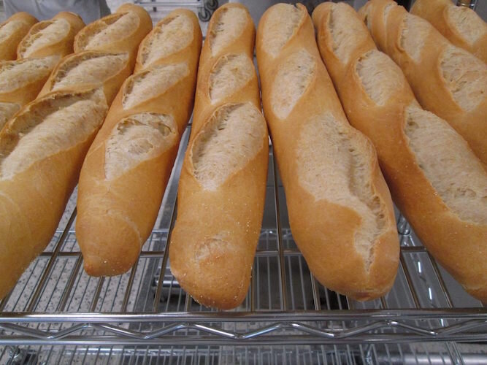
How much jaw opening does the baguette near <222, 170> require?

7.9 cm

